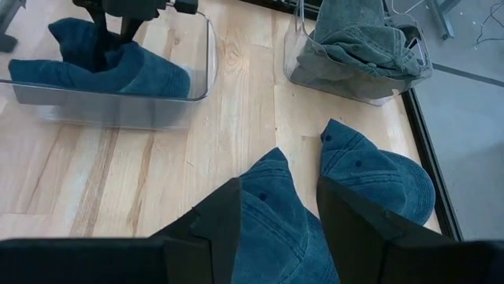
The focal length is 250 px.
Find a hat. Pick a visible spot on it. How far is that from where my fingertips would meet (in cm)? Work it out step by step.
Where the fingertips would meet: pixel (277, 186), depth ~ 10.9 cm
Hat: pixel (375, 172), depth ~ 37.1 cm
Forward = object depth - fingertip depth = 37.1 - 10.9 = 26.2 cm
Right of the fingertips ~ 16.9 cm
Down from the fingertips ~ 2.4 cm
Total distance = sqrt(forward**2 + right**2 + down**2) = sqrt(26.2**2 + 16.9**2 + 2.4**2) = 31.3 cm
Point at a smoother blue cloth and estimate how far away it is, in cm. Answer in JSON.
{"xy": [140, 74], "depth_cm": 30.8}
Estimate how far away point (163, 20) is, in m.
0.46
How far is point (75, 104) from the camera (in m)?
0.31
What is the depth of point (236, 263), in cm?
27.5
